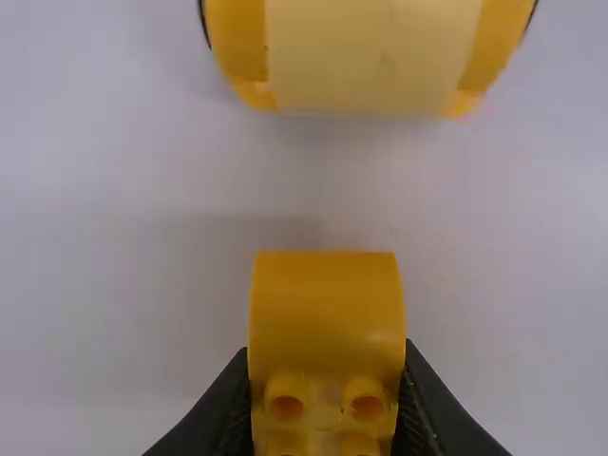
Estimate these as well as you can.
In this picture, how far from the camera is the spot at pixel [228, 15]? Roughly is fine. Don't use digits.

Seven centimetres.

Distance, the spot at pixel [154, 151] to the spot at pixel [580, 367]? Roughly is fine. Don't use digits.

Fifteen centimetres.

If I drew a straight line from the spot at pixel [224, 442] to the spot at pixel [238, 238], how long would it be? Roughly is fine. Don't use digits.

Six centimetres.

